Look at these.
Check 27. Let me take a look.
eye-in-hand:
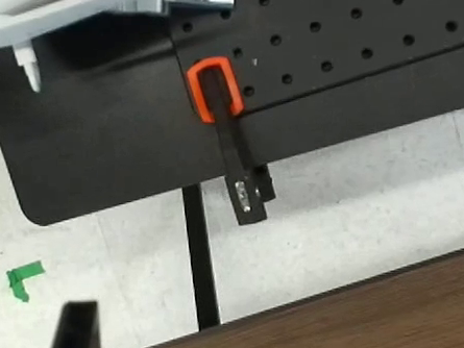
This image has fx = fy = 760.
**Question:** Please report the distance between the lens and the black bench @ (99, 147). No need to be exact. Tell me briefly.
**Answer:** Somewhere near 57 centimeters.

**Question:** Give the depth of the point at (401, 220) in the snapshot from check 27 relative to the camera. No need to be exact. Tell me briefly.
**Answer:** Looks like 135 centimeters.

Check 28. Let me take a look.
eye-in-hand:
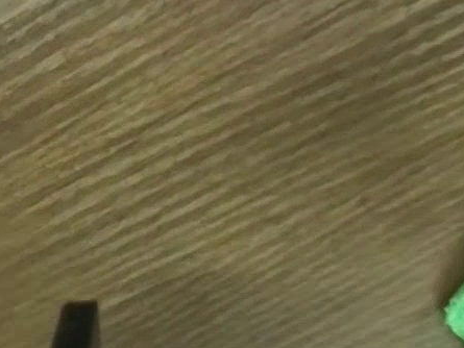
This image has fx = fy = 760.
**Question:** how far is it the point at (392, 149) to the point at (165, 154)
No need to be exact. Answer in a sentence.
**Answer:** The distance is about 6 centimeters.

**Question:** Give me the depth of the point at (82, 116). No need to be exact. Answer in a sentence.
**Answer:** I'd estimate 20 centimeters.

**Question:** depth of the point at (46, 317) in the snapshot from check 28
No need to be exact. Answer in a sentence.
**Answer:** It's roughly 21 centimeters from the lens.

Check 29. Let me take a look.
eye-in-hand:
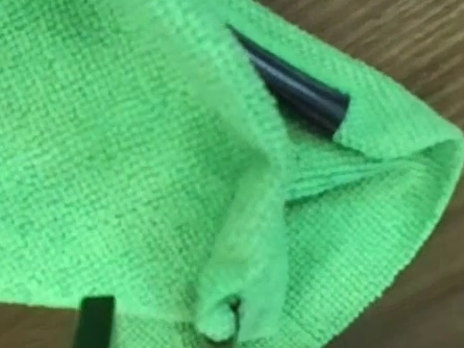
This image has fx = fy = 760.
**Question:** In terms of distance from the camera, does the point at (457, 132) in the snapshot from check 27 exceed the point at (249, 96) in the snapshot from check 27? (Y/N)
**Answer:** Y

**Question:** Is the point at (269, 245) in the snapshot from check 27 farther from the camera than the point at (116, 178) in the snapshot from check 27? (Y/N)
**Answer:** Y

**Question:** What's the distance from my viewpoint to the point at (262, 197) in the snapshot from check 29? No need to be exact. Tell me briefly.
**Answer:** Maybe 20 centimeters.

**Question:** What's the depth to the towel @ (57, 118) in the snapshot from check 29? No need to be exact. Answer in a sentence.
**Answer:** It's 21 centimeters away.

